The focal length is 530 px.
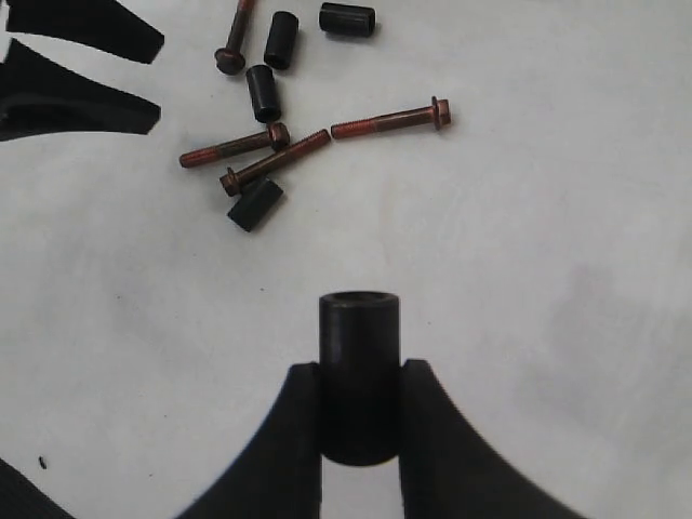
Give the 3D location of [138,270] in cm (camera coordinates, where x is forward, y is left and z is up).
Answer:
(32.9, 13.1, -2.1)

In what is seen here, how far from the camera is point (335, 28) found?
1.094 ft

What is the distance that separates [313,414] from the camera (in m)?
0.094

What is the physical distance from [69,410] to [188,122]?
0.188m

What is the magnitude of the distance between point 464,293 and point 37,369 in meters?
0.259

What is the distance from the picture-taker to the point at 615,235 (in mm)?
278

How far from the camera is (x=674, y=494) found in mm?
247

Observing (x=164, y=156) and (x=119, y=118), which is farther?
(x=164, y=156)

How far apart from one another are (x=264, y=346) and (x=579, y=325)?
0.551ft

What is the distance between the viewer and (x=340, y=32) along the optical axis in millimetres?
337

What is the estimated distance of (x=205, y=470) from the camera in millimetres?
291

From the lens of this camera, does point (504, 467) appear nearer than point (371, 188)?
Yes

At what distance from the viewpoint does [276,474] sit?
0.076 metres

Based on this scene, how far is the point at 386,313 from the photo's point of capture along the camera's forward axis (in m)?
0.109

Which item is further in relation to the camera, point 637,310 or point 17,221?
point 17,221

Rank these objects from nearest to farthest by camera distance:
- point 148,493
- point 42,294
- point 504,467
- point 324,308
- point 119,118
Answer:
point 504,467, point 324,308, point 119,118, point 148,493, point 42,294

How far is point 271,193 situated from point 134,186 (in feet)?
0.324

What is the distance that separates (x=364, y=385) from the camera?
0.107m

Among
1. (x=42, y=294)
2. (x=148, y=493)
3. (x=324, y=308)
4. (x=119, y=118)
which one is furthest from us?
(x=42, y=294)

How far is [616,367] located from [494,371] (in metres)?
0.058

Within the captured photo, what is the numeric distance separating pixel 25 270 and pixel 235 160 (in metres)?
0.153

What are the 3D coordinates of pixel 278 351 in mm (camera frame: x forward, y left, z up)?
(299, 42, -65)

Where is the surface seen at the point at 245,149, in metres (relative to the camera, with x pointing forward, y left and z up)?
(0.327, 0.065, 0.053)
